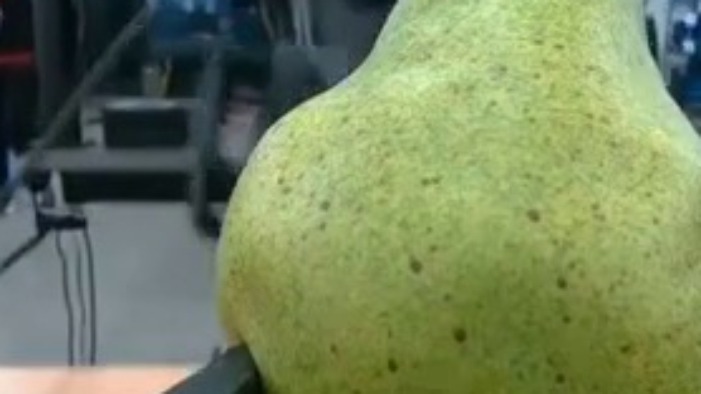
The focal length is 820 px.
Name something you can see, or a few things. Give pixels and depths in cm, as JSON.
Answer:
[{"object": "green speckled pear", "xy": [490, 193], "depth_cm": 8.8}]

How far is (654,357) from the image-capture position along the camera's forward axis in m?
0.08

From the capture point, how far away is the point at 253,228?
0.10 meters

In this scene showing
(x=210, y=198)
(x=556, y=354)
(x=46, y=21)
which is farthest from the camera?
(x=46, y=21)

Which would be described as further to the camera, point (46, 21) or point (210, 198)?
point (46, 21)

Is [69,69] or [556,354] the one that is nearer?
[556,354]

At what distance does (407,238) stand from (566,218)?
1.7cm

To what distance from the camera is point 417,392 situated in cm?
8.7

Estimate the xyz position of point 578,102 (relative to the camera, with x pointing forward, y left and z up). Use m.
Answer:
(0.094, -0.026, 0.011)

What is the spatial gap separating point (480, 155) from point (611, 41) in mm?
26

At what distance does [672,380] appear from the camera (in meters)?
0.08

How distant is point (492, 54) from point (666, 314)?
1.46 inches

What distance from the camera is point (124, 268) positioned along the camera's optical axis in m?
3.39

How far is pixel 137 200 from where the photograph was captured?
1.03 m

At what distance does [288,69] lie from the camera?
0.26 metres

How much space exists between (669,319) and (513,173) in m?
0.02

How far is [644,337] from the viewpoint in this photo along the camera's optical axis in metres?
0.08

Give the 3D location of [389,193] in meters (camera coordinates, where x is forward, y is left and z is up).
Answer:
(0.090, -0.004, 0.000)
